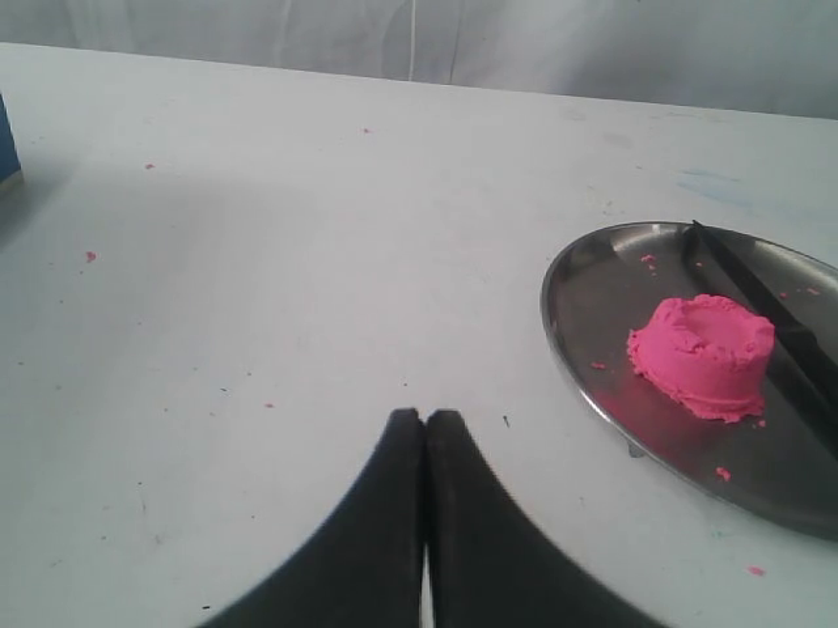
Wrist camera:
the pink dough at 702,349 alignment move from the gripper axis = right by 146 millimeters, down by 78 millimeters
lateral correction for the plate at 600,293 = right by 116 millimeters
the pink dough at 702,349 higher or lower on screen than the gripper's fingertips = higher
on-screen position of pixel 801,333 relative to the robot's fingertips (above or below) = above
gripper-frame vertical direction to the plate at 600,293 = down
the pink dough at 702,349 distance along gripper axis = 202 millimeters
